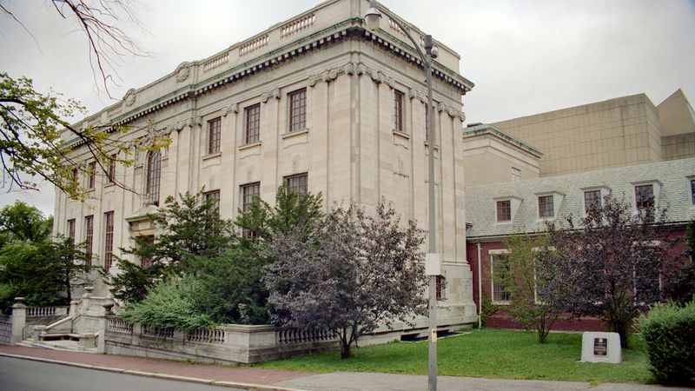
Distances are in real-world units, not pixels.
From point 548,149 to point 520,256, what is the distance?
131ft

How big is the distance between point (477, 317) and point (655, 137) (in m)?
37.8

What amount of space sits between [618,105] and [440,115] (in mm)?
34187

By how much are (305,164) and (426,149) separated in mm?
6348

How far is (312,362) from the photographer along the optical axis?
58.0 feet

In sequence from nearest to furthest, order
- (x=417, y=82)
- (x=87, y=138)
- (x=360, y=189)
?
1. (x=87, y=138)
2. (x=360, y=189)
3. (x=417, y=82)

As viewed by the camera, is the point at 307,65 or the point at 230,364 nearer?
the point at 230,364

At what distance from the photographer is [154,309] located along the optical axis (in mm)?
21328

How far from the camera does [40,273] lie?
35094 mm

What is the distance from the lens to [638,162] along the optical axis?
54.3m

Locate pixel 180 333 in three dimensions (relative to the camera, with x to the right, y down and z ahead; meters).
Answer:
(-6.27, 5.17, 20.84)

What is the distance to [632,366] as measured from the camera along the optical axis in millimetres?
14531

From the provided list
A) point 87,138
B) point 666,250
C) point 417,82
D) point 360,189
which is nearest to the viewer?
point 87,138

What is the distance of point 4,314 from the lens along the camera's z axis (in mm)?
32719

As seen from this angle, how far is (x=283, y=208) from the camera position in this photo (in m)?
20.8

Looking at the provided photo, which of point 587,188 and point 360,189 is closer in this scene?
point 360,189

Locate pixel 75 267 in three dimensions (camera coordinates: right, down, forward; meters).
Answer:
(-17.34, 4.56, 35.38)

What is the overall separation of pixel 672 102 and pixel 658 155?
8.41 metres

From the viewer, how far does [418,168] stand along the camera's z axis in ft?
88.7

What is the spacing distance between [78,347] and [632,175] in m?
28.9

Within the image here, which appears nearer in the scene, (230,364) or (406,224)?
(230,364)

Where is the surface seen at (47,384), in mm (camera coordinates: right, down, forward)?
(-8121, 5112, 15031)

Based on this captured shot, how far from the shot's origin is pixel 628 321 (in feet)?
62.2
